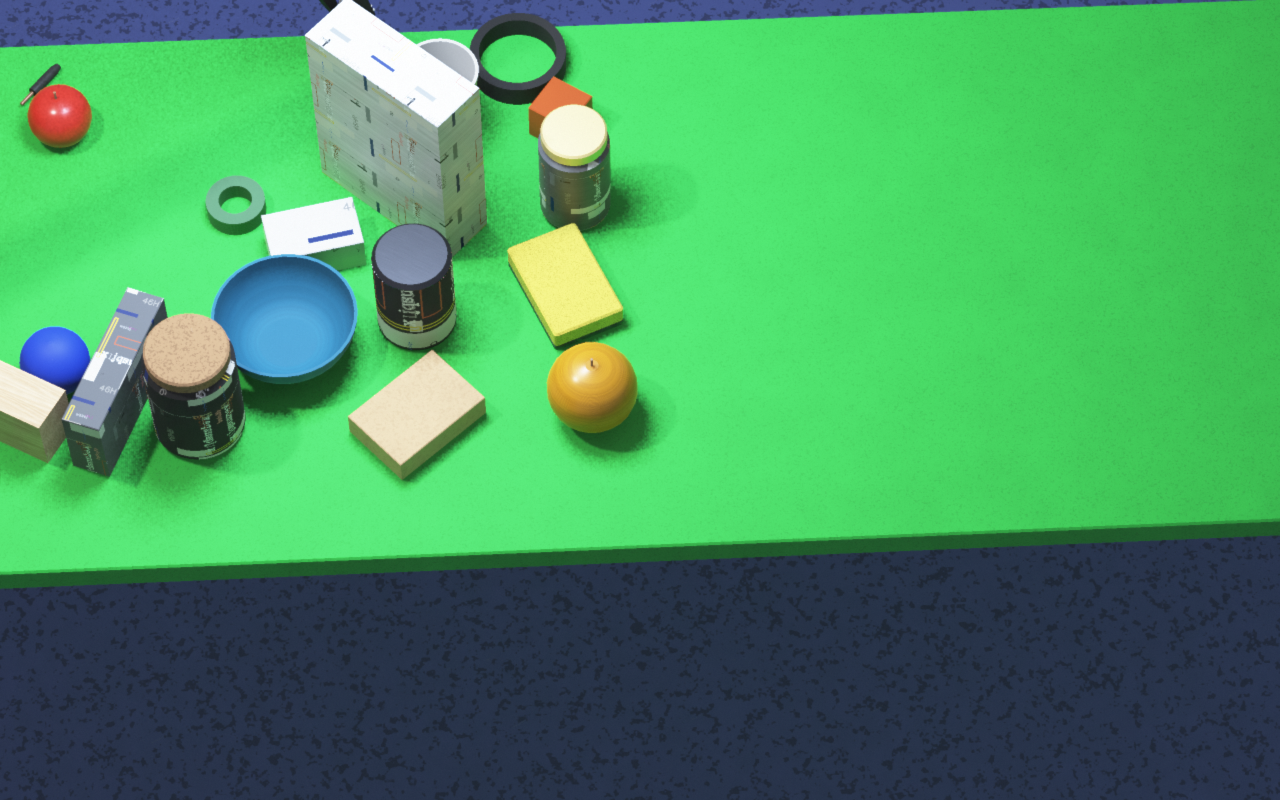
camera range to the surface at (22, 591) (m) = 4.06
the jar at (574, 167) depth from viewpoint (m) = 3.41
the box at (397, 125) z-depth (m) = 3.35
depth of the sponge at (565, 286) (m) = 3.43
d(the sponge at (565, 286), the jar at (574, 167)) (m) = 0.11
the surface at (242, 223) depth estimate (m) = 3.48
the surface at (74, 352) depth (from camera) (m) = 3.36
